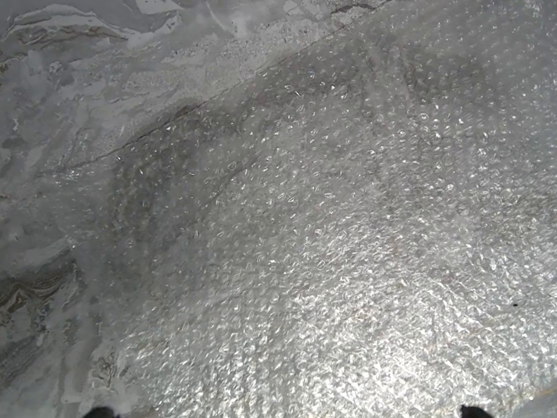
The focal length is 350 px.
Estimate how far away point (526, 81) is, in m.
0.301
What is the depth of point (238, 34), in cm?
28.2
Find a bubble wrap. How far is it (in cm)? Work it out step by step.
Position in the image: (398, 227)
Edge pixels: (347, 29), (548, 383)
Size in the image = √((548 - 347)² + (383 - 29)²) = 407 px
Real size ≈ 30.3 cm
Distance from the camera = focal length · real size / size in the image = 350 · 30.3 / 407 = 26.1 cm
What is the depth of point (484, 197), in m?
0.283
